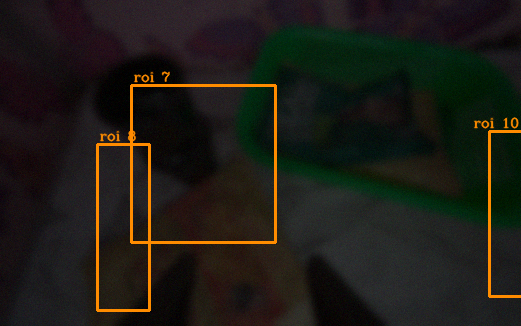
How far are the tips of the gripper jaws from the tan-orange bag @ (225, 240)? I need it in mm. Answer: 196
